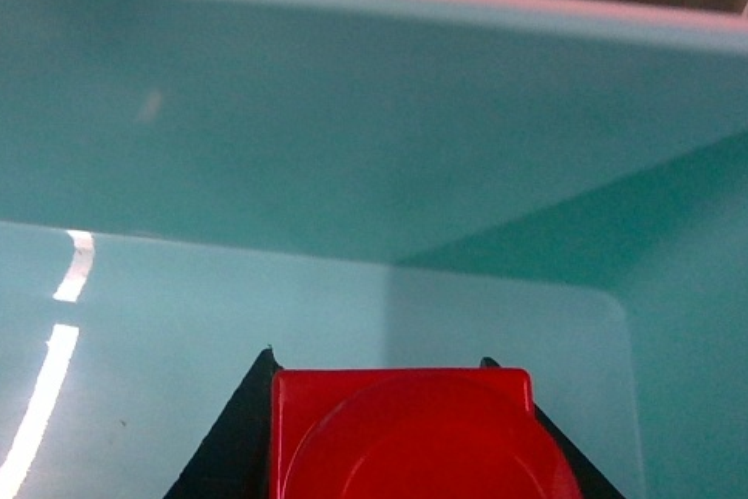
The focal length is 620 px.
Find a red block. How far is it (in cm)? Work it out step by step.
Pixel: (422, 481)
Endpoints: (269, 478), (575, 478)
Size in pixels = 575 - 269 = 306 px
True size ≈ 3.2 cm
Distance = focal length · true size / size in pixels = 620 · 3.2 / 306 = 6.5 cm
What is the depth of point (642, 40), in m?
0.104
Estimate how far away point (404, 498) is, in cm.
6.2
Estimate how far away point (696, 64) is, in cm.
10.7
